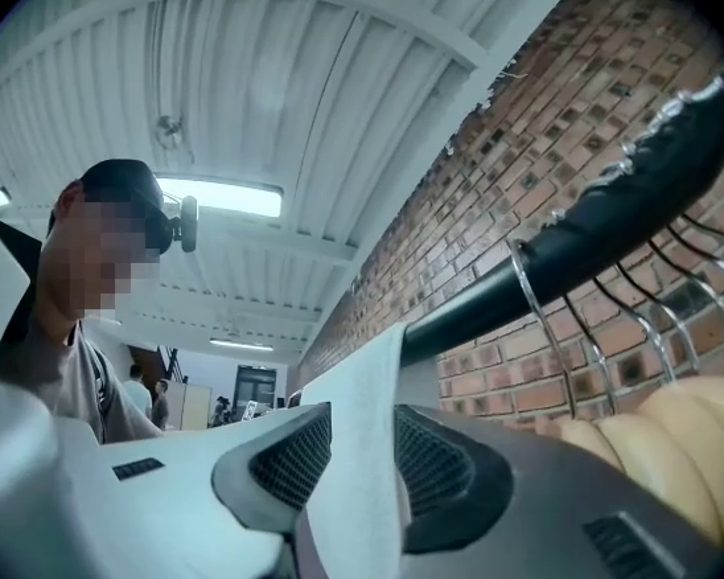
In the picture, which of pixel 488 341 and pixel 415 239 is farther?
pixel 415 239

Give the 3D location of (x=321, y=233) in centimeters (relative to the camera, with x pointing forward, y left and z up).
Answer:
(177.9, 36.3, 51.3)

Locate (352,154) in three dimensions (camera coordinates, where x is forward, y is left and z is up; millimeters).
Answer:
(1212, 62, 903)

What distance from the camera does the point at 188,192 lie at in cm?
86.8

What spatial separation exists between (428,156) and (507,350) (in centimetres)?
94.0

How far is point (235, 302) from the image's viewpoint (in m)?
2.617

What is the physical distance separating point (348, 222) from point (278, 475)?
1759 mm

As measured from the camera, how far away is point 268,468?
0.181 feet

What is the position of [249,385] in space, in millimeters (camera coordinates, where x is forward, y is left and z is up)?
(4638, 3084, -2568)

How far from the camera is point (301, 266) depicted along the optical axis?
7.000 feet

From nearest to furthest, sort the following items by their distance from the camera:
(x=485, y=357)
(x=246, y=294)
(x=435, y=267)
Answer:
(x=485, y=357) < (x=435, y=267) < (x=246, y=294)

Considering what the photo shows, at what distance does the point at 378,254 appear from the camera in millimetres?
1235

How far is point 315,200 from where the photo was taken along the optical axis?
149.1 centimetres

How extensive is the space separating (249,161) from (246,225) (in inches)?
22.35

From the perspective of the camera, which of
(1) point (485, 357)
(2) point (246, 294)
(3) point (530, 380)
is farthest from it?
(2) point (246, 294)

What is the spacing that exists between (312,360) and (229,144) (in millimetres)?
2606

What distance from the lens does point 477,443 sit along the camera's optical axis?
58 mm

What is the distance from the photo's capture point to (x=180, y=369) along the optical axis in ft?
14.027

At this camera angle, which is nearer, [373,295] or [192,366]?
[373,295]

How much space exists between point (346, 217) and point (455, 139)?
106.4 cm

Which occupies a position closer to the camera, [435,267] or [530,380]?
[530,380]

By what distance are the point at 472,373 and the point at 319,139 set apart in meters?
1.451

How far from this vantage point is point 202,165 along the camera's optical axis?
1.095m
